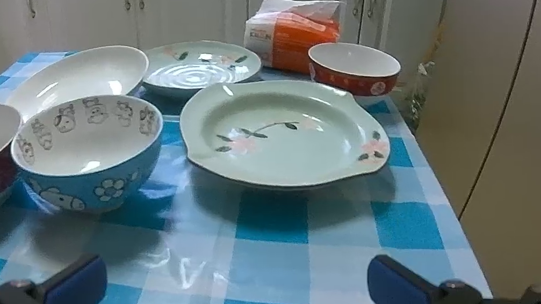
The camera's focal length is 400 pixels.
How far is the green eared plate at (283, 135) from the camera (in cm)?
36.4
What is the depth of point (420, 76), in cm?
113.7
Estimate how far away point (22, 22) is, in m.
1.30
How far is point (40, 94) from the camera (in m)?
0.44
